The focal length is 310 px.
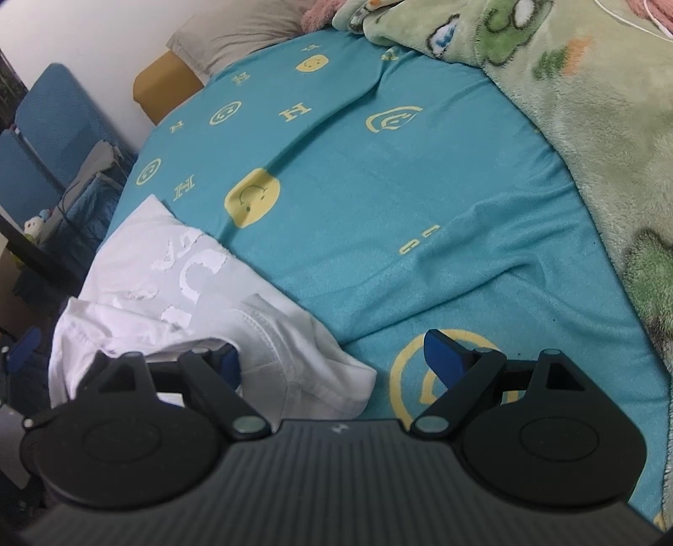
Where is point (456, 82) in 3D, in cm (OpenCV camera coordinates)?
(15.1, -23.4, 34.5)

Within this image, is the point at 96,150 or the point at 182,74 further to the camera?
the point at 96,150

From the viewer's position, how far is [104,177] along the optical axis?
2.539 ft

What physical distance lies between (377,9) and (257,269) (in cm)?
55.8

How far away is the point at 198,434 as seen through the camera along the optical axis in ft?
0.163

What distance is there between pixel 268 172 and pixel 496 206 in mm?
236

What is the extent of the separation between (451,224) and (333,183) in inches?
5.30

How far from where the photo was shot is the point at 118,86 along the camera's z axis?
2.734 feet

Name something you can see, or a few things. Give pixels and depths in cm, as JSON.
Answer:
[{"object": "green fleece blanket", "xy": [589, 125], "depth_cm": 15.8}, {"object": "T-shirt", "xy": [176, 294], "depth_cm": 25.1}]

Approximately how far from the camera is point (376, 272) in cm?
21.7

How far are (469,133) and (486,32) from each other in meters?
0.163

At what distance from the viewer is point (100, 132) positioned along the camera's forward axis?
2.955 ft

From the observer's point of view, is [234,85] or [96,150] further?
[96,150]

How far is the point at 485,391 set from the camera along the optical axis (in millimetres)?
69

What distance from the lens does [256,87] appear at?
567 mm

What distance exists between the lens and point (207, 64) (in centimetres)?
73.7

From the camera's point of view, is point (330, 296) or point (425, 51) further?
point (425, 51)

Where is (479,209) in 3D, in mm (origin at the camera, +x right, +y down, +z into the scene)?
(108, -40, 226)
